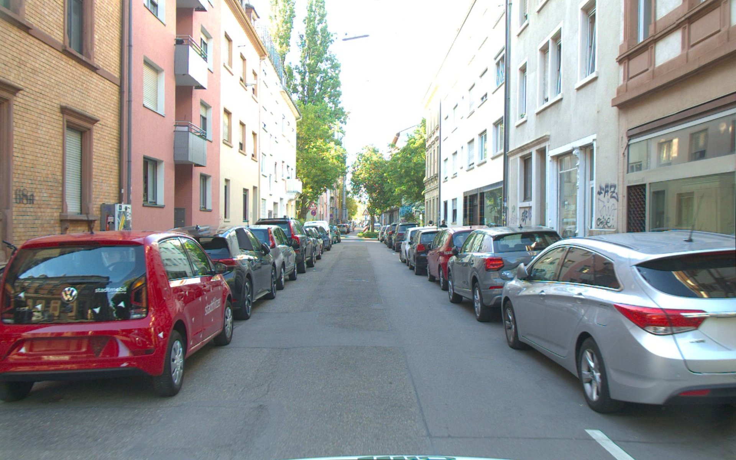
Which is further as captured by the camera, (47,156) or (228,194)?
(228,194)

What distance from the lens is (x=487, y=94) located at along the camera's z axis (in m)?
29.1

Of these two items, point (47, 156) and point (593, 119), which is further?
point (593, 119)

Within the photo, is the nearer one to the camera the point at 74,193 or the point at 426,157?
the point at 74,193

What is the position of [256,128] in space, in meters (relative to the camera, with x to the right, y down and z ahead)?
(-6.81, -5.38, 35.92)

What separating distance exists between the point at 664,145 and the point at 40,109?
482 inches

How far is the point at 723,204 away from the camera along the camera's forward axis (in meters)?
10.5

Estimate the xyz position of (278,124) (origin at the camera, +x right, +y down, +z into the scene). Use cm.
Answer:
(-712, -723, 4592)

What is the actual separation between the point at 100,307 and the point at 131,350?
1.47ft

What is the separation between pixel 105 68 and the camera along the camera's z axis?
1486 cm

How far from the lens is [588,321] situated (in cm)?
566

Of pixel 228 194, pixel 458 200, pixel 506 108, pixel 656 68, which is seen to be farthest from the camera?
pixel 458 200

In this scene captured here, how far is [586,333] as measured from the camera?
5.80m

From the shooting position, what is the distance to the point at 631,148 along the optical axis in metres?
13.3

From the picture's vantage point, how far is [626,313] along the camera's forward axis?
5015 mm

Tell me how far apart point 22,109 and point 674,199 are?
1241 centimetres

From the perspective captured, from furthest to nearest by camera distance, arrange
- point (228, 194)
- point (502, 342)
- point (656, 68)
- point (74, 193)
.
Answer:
point (228, 194) → point (74, 193) → point (656, 68) → point (502, 342)

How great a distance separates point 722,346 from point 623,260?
1.07m

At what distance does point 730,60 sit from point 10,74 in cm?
1201

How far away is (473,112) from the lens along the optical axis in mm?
31681

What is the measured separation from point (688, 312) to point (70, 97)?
499 inches

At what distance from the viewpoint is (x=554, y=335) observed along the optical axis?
6685 mm

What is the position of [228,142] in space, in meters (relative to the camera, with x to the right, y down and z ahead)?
(-6.67, -3.65, 28.42)
